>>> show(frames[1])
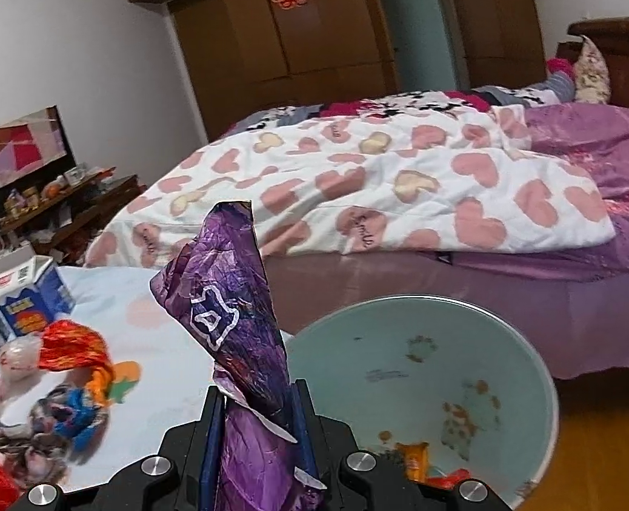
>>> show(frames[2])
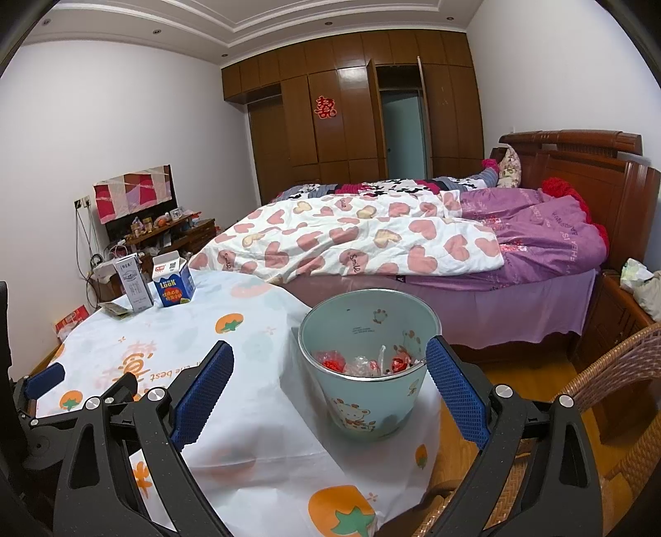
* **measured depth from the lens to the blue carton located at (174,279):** 0.5 m.
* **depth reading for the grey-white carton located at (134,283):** 0.5 m.
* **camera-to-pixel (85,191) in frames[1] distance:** 2.1 m.
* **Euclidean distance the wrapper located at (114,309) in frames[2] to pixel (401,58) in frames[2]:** 3.8 m.
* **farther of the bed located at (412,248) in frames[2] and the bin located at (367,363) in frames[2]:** The bed.
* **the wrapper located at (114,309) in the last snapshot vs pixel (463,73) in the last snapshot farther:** Pixel (463,73) in the last snapshot.
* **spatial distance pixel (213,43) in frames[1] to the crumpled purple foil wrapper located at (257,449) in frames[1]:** 4.3 m.
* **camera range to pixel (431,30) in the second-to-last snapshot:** 3.3 m.
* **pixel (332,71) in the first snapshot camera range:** 3.0 m.
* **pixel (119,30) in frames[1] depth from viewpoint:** 2.8 m.
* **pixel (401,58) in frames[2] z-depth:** 2.4 m.
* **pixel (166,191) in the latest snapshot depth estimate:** 2.2 m.
